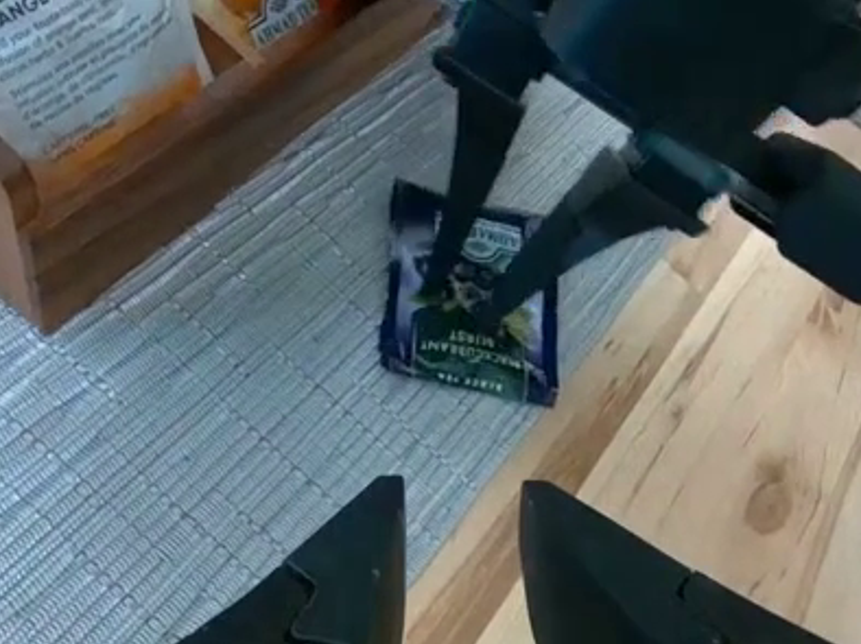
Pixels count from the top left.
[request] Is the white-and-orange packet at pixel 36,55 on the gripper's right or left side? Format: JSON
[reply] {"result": "left"}
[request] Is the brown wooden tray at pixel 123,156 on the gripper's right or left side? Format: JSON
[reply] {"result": "left"}
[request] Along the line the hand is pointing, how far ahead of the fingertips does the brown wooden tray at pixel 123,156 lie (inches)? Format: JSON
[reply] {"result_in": 3.2}
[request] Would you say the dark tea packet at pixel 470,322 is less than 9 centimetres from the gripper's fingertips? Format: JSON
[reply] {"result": false}
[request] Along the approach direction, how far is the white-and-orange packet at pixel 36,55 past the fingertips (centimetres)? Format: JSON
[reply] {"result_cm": 6.9}
